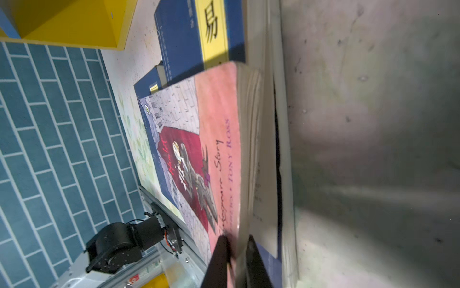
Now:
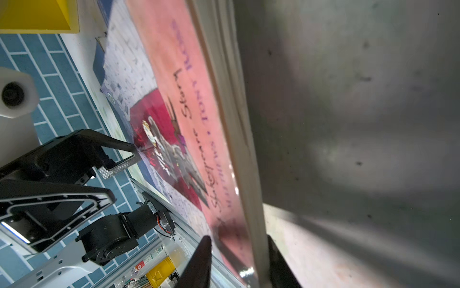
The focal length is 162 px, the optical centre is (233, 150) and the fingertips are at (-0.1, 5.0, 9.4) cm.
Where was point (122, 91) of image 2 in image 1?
[162, 113]
